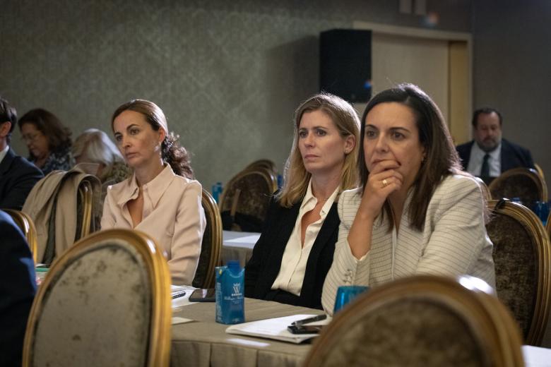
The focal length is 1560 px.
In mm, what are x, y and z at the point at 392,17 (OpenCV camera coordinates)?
(1406, -2000, 18703)

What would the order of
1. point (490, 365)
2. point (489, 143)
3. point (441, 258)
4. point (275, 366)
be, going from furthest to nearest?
1. point (489, 143)
2. point (441, 258)
3. point (275, 366)
4. point (490, 365)

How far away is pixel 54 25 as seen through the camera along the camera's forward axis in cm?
1470

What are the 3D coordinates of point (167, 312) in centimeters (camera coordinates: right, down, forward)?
(-20, 24, 284)

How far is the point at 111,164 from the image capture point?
11641 millimetres

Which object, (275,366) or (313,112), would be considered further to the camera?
(313,112)

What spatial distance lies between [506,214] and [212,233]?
5.85 feet

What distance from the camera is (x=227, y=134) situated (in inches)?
663

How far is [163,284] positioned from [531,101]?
15941 mm

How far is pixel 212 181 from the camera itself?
54.8 feet

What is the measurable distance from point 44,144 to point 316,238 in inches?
290

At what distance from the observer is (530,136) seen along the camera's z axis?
18422 mm

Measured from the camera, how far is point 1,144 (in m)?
8.89

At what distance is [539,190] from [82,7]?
6.01 metres

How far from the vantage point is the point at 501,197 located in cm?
1076

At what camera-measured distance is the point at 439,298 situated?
6.58 ft

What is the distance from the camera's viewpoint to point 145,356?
2834mm

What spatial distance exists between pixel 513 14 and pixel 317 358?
55.5 ft

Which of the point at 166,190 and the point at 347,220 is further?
the point at 166,190

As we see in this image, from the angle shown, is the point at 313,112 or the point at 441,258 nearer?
the point at 441,258

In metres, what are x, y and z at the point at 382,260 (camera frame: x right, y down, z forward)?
(0.31, 0.22, 4.55)

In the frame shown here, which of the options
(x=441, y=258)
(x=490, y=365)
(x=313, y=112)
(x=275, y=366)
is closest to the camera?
(x=490, y=365)

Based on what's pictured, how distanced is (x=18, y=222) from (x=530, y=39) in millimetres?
13316
